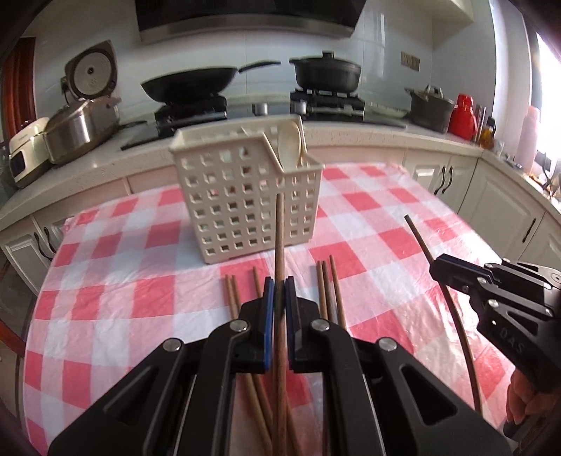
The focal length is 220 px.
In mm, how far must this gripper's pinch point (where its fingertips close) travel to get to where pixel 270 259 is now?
134

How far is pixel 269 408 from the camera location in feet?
0.43

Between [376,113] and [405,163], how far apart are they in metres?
0.31

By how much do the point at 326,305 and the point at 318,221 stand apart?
146mm

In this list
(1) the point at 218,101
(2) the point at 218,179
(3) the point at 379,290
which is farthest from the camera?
(1) the point at 218,101

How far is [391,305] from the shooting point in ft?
0.68

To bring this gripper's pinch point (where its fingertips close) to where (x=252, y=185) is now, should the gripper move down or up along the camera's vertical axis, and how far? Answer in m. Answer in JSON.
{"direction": "up", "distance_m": 0.079}

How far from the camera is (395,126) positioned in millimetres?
541

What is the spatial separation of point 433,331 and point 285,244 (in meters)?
0.21

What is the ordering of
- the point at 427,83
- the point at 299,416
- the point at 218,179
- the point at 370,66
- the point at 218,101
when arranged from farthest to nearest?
the point at 427,83 → the point at 370,66 → the point at 218,101 → the point at 218,179 → the point at 299,416

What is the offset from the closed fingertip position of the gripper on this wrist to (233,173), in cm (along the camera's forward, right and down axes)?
(6.1, -4.2, -8.8)

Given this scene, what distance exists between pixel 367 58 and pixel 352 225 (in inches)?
43.38

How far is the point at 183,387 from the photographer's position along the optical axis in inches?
2.00

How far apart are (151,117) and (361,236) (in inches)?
37.07

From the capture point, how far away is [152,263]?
25.2 cm

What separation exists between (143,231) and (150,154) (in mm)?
157

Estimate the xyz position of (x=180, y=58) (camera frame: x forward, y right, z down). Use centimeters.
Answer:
(62.7, -42.3, -73.0)

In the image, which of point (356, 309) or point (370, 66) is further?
point (370, 66)

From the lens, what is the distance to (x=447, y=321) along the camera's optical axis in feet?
0.59

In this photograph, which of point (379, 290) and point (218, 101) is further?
point (218, 101)

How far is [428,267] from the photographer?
0.25m

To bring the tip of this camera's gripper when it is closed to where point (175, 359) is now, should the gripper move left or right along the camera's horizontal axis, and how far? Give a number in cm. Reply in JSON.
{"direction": "left", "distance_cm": 3.3}

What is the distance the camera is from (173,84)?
42.6 centimetres

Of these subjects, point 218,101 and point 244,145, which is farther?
point 218,101

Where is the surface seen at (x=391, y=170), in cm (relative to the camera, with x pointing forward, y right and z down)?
(49.4, 28.9, -15.6)

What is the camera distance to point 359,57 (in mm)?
807

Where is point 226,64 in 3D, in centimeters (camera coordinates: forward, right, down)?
(71.2, -23.0, -71.7)
